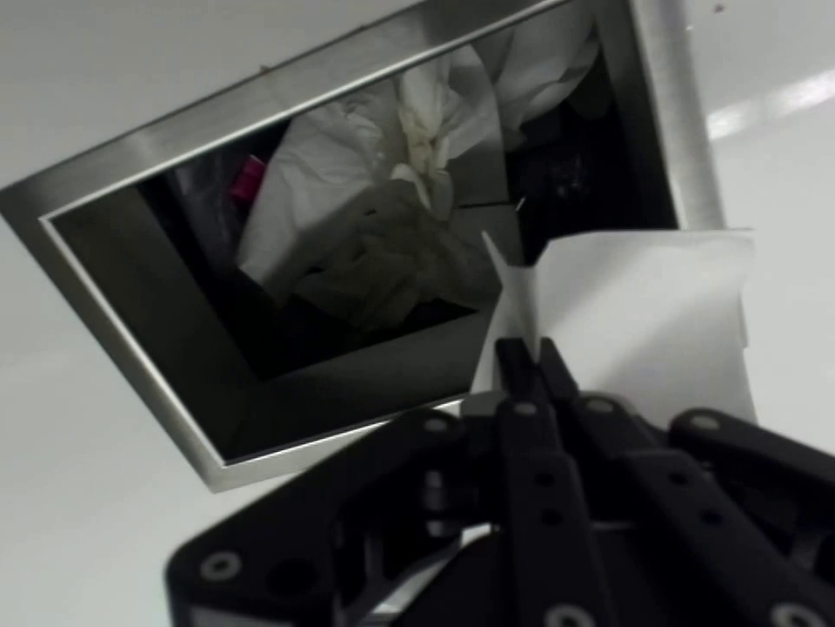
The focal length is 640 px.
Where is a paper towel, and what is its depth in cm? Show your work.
Position in the image: (646, 321)
Endpoints: (489, 331), (747, 329)
Apparent size = √((747 − 489)² + (331 − 329)²) = 258 px
Actual size ≈ 6.8 cm
Depth = focal length × actual size / apparent size = 640 × 6.8 / 258 = 16.9 cm
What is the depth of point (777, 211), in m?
0.259
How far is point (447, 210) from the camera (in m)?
0.453
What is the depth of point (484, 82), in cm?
44.8
